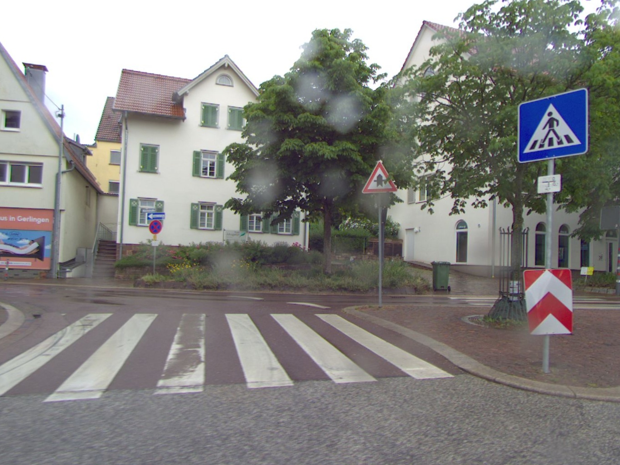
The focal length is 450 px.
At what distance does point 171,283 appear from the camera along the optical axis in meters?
16.9

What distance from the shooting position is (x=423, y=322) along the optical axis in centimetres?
876

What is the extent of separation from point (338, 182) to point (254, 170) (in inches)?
137

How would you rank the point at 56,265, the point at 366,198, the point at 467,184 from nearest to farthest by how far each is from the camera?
the point at 467,184, the point at 366,198, the point at 56,265

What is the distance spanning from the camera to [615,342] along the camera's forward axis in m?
5.16

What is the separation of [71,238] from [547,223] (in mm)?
26540

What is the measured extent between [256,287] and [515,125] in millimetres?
11823

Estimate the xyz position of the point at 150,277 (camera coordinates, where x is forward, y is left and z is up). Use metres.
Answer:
(17.07, 6.27, -1.69)

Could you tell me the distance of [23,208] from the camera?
2057 centimetres

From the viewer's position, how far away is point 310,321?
8732mm

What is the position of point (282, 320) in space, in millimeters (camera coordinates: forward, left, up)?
(8701, 553, -1653)

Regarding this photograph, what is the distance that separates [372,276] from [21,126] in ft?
58.5

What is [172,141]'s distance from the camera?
2297cm

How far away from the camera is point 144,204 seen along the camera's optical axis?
2240 cm

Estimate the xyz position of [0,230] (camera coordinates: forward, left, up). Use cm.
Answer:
(2039, 1493, 10)

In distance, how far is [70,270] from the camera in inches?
828

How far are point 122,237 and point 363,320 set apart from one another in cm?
1665

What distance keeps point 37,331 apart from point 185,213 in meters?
8.94

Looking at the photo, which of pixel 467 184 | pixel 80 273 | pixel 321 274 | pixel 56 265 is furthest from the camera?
pixel 80 273

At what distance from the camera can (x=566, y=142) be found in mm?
5580

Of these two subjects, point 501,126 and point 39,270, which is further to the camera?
point 39,270

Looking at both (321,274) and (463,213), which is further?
(463,213)

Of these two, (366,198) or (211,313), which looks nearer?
(211,313)
